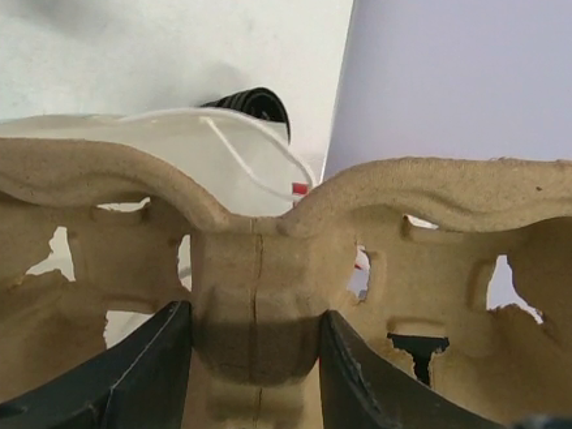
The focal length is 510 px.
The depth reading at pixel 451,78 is 831 millimeters.
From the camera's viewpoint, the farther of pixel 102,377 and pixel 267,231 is pixel 267,231.
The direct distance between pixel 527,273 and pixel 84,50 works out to 471 millimeters.
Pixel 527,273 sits 157 millimeters from the camera.
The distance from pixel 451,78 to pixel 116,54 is 532 millimeters.
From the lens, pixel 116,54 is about 529 millimeters away.
